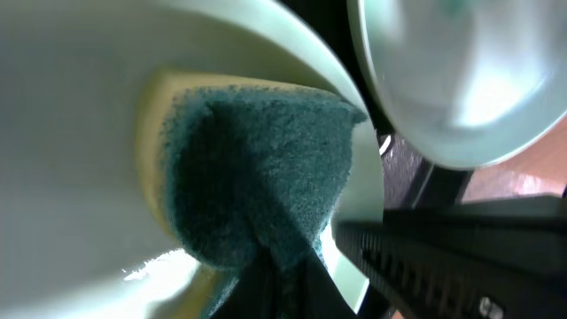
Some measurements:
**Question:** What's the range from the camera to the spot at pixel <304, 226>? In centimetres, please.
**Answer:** ~9.1 centimetres

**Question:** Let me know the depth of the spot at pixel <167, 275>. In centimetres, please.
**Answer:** ~10.6 centimetres

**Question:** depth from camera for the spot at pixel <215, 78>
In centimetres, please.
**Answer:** ~8.9 centimetres

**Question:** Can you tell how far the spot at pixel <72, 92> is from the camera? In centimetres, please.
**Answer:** ~7.6 centimetres

